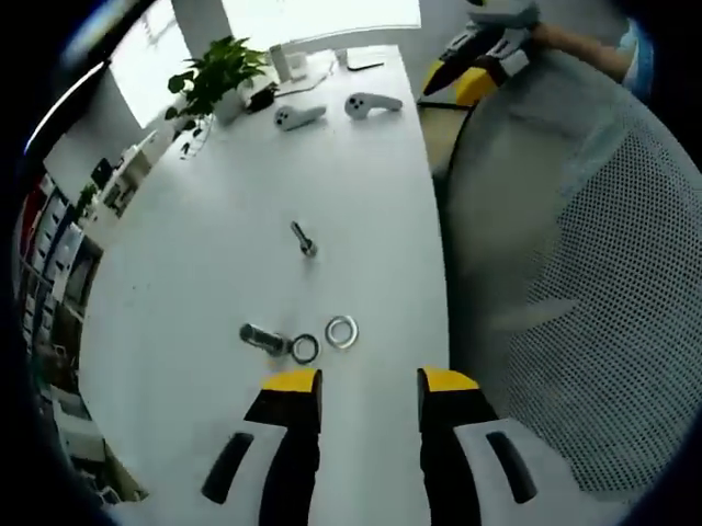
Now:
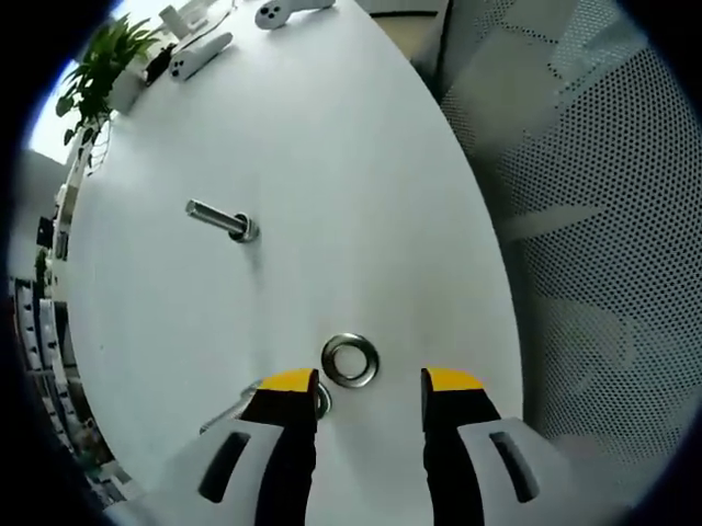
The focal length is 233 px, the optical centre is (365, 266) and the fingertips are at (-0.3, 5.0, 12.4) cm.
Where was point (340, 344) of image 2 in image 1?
[339, 321]
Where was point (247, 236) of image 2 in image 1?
[309, 251]
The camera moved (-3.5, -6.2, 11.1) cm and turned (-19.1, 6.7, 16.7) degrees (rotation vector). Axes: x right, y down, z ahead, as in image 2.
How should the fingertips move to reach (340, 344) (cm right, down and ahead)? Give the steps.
In image 1: (339, 321)
Lens distortion: small
With the camera's turn undone = (339, 321) rotated by (19.1, -6.7, -16.7) degrees = (318, 253)
Disparity in y = 253 - 344 = -91 px
Pixels from centre = 253 - 266 = -13 px
Depth = (focal length · move down - pixels from centre · move ahead) / disparity = (233 · (-6.2) - (-13) · 11.1) / (-91) = (-1444.6 - (-144.3)) / (-91) = -1300.3 / (-91) = 14.3 cm
Right of the camera ≈ -1.6 cm
Down from the camera ≈ 5.0 cm
From the fingertips = (right, down, depth) - fingertips = (-1.6, 5.0, 14.3) - (-0.3, 5.0, 12.4) = (-1.3, 0.0, 1.9) cm
Is that point where the fingertips would close? no
